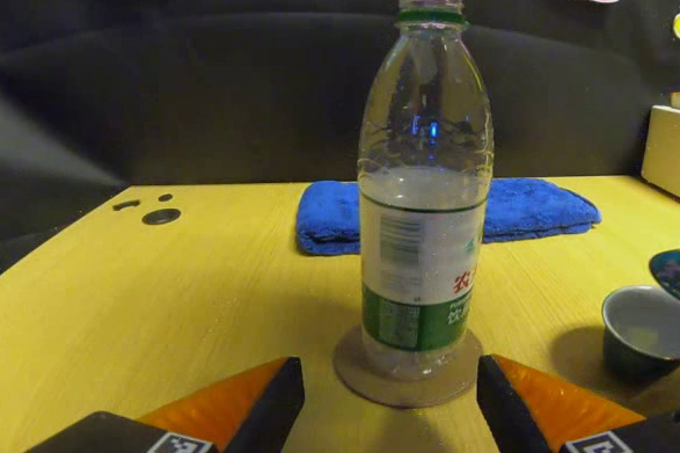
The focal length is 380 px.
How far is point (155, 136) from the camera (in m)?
0.47
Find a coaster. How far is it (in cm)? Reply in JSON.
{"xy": [445, 385], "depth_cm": 20.1}
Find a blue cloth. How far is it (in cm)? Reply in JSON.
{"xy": [533, 211], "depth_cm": 42.1}
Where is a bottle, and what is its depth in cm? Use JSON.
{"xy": [424, 167], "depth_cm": 15.3}
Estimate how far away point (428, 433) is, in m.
0.17
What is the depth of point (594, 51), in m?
0.47
